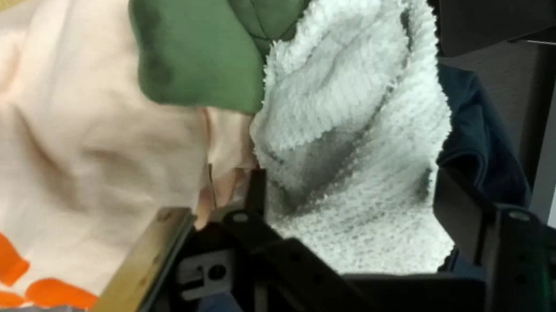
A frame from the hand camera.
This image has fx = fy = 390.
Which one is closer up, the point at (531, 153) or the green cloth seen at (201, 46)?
green cloth seen at (201, 46)
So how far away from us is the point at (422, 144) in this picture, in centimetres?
15.1
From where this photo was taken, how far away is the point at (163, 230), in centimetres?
11.0
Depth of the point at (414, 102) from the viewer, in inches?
5.9
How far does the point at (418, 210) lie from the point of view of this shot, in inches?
6.2
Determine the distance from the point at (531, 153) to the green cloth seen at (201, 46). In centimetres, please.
151.2
